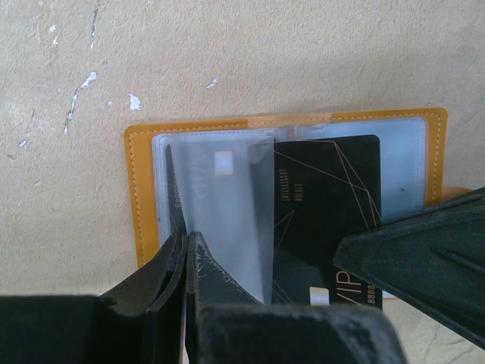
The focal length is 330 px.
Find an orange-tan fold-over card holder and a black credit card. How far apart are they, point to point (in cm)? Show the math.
Orange-tan fold-over card holder: at (140, 133), depth ~ 15.2 cm
Black credit card: at (328, 168), depth ~ 13.6 cm
Gap across the image ~ 8.4 cm
Depth gap = 15.2 - 13.6 = 1.6 cm
Straight-line distance = sqrt(gap across the image**2 + depth gap**2) = sqrt(8.4**2 + 1.6**2) = 8.6 cm
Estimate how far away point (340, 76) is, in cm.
16.0
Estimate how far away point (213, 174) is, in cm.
15.2
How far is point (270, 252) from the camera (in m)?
0.153
